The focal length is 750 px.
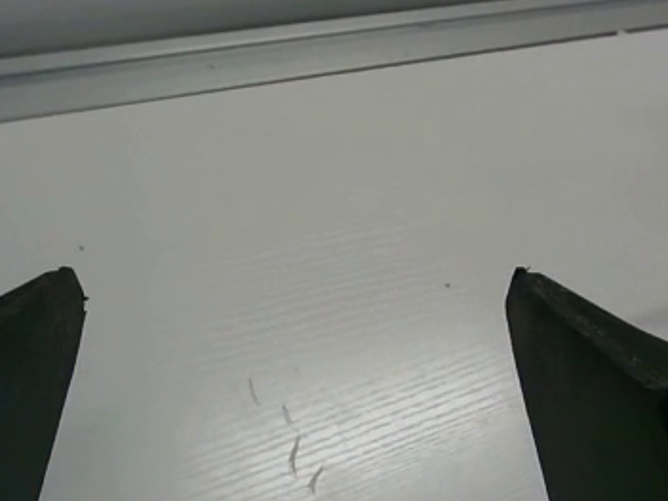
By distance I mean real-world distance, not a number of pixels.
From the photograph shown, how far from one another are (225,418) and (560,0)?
0.434 meters

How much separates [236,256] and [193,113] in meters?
0.092

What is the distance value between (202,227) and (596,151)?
29.3cm

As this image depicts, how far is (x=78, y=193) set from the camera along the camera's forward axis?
407 mm

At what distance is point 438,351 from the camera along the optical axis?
448 mm

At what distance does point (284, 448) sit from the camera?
0.402 m

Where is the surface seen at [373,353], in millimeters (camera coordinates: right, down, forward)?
(23, 58, 434)

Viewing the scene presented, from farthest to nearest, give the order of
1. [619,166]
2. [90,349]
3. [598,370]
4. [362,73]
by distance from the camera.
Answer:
1. [619,166]
2. [362,73]
3. [90,349]
4. [598,370]

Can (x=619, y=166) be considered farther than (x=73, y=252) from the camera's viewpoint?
Yes

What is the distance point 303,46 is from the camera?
0.503 m

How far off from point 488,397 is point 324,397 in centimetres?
10.2

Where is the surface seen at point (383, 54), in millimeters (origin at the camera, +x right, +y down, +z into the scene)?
(35, -139, 521)

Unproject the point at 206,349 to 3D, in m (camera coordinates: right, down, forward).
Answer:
(-0.069, 0.053, 0.405)

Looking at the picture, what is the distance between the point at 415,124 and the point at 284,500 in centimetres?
24.8

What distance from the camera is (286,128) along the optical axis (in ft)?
1.515

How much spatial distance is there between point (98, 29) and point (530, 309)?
397 mm

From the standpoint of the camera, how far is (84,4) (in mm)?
431

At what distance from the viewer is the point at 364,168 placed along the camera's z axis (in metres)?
0.470

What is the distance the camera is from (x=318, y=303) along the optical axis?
0.433m

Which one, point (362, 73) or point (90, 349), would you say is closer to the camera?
point (90, 349)

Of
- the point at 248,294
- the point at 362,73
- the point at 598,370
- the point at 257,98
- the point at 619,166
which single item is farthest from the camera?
the point at 619,166

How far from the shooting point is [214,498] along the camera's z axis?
1.258 feet

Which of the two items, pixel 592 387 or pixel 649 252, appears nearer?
pixel 592 387
